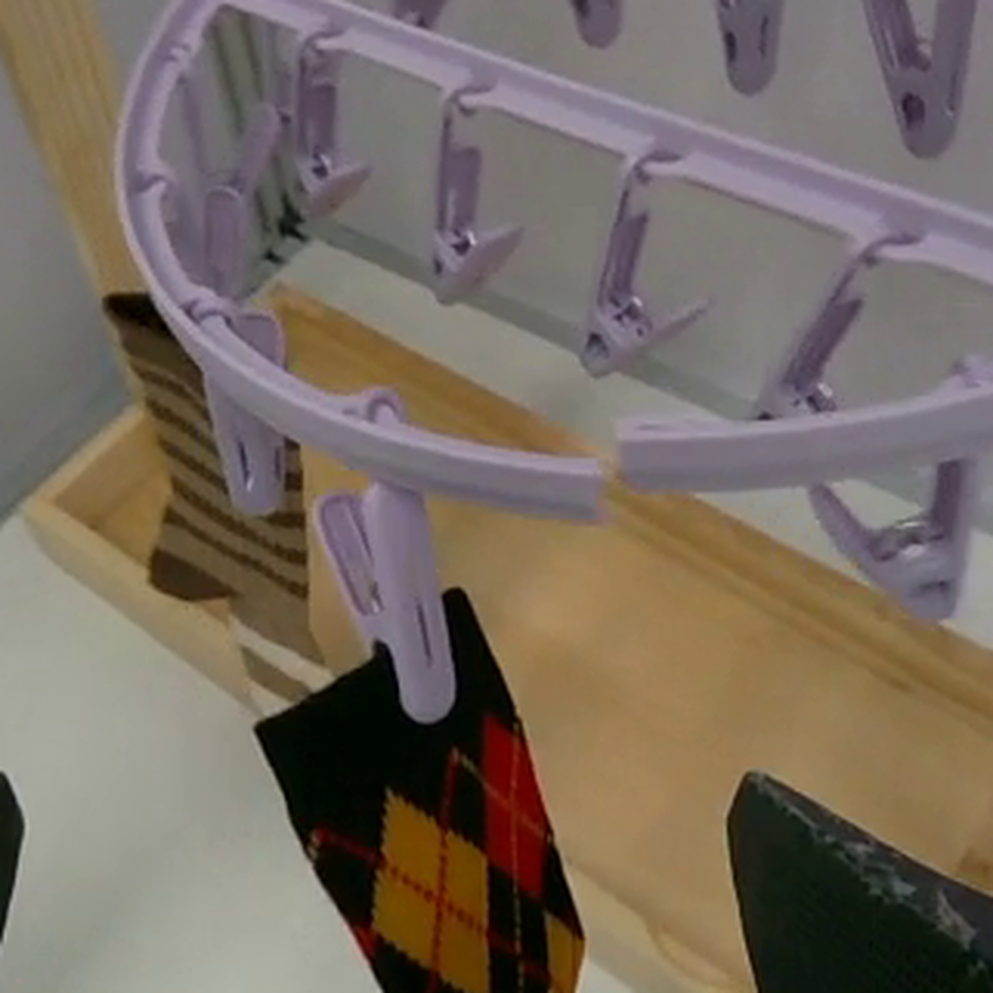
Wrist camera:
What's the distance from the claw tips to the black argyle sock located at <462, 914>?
roughly 16 centimeters

